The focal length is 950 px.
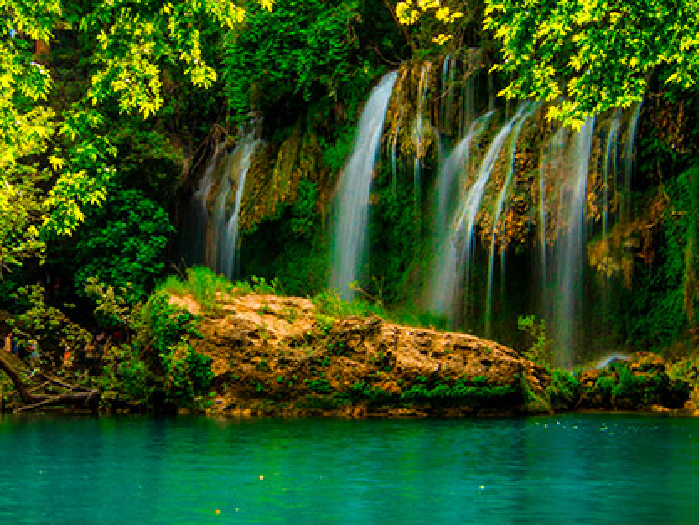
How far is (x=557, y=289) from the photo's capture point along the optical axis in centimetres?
2253

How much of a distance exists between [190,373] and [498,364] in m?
5.98

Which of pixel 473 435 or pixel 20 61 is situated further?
pixel 473 435

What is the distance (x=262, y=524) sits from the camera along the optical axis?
7.42 meters

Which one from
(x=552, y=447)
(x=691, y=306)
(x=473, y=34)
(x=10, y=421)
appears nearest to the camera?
(x=552, y=447)

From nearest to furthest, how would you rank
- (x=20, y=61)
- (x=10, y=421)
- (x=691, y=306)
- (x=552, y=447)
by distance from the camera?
(x=20, y=61) → (x=552, y=447) → (x=10, y=421) → (x=691, y=306)

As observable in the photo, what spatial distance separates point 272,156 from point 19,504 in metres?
22.7

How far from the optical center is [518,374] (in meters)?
18.3

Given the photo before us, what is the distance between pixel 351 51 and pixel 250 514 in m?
24.1

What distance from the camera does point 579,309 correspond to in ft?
73.5

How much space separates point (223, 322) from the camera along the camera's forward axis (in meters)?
19.0

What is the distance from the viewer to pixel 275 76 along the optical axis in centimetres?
2975

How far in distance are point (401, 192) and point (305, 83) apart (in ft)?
17.4

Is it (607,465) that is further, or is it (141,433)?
(141,433)

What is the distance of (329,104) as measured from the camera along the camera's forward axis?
29219 millimetres

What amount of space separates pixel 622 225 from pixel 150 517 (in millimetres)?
16467

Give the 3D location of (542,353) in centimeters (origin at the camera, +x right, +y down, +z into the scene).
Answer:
(435, 210, 2223)

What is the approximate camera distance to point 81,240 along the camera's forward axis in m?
28.7

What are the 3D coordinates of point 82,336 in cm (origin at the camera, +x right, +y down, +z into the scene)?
(-635, 176, 2207)

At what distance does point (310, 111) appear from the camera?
29765 mm

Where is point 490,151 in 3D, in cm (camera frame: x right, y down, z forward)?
(337, -266, 2389)

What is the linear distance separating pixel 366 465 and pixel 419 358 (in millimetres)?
7491
